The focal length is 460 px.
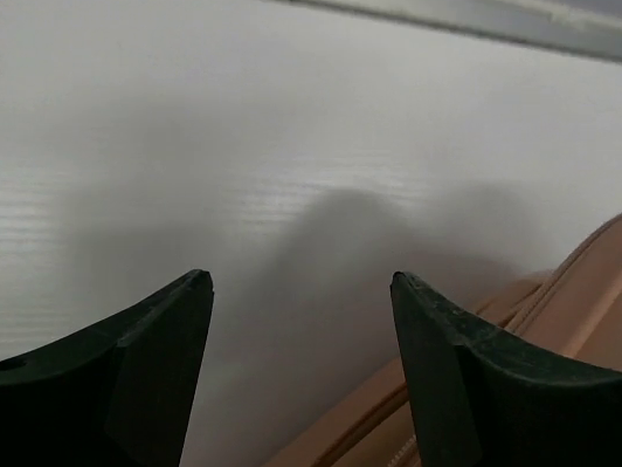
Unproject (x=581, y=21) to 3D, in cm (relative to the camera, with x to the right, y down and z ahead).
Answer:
(21.1, -16.5, 34.4)

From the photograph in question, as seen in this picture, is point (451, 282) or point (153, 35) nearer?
point (153, 35)

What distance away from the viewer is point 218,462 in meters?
0.246

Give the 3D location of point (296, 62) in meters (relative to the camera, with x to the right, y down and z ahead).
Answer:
(-0.008, -0.094, 0.247)

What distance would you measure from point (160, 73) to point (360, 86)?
0.112m

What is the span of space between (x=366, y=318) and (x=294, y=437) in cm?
8.0

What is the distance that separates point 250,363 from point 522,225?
0.214 m

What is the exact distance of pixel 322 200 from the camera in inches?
10.18

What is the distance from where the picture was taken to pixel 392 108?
0.898ft

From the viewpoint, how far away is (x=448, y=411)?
0.087 m

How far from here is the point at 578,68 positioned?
1.117ft

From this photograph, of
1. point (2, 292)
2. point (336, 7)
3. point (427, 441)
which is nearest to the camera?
point (427, 441)

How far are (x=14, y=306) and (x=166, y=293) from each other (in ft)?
0.429

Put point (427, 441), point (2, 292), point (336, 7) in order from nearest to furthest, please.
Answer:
point (427, 441) < point (2, 292) < point (336, 7)

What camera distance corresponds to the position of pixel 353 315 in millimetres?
273

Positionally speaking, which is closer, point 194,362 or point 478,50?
point 194,362

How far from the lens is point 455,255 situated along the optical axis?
301mm

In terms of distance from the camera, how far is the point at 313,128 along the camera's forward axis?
25.4 centimetres

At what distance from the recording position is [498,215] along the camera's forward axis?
1.036 ft

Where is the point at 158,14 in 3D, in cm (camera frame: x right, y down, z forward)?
(-7.4, -10.6, 21.8)

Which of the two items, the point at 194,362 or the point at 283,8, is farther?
the point at 283,8

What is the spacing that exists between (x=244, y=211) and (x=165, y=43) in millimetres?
91

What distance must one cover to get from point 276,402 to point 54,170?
0.165 meters
